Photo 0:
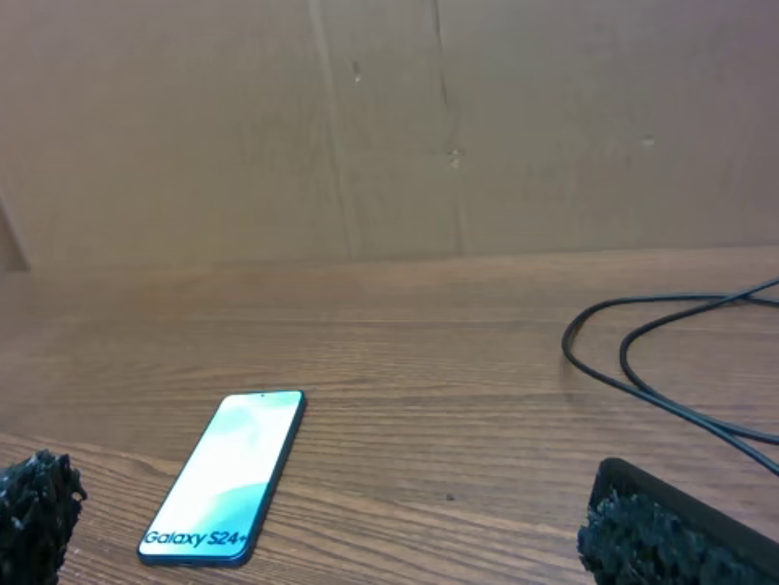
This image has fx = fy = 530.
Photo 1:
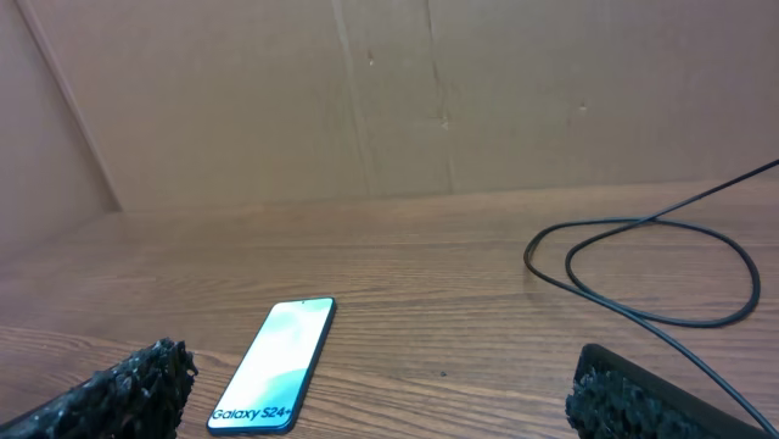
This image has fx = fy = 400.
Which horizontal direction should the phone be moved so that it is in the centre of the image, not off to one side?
right

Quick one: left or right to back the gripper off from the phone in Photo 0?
right

